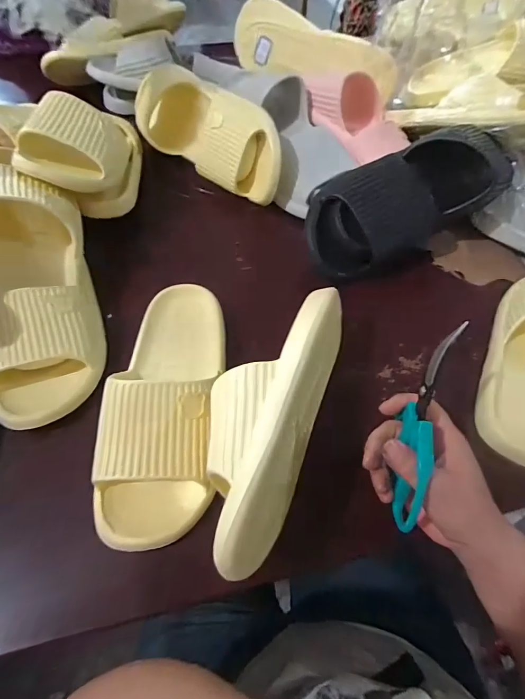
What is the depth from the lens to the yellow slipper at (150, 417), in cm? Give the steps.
Edge pixels: (171, 285), (150, 549)
True size across the view ≈ 23.4 cm
Size in the image = √((171 - 150)² + (549 - 285)²) = 265 px
Focal length ≈ 380 px
Depth = focal length · true size / size in the image = 380 · 23.4 / 265 = 33.6 cm
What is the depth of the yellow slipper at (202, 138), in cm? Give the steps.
Edge pixels: (137, 91), (280, 169)
True size across the view ≈ 22.5 cm
Size in the image = √((280 - 137)² + (169 - 91)²) = 163 px
Depth = focal length · true size / size in the image = 380 · 22.5 / 163 = 52.5 cm
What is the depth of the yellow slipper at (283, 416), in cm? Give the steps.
Edge pixels: (318, 289), (227, 580)
True size across the view ≈ 24.4 cm
Size in the image = √((318 - 227)² + (580 - 289)²) = 305 px
Depth = focal length · true size / size in the image = 380 · 24.4 / 305 = 30.4 cm
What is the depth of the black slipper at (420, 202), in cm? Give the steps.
Edge pixels: (308, 248), (509, 158)
True size across the view ≈ 26.3 cm
Size in the image = √((509 - 308)² + (248 - 158)²) = 220 px
Depth = focal length · true size / size in the image = 380 · 26.3 / 220 = 45.4 cm
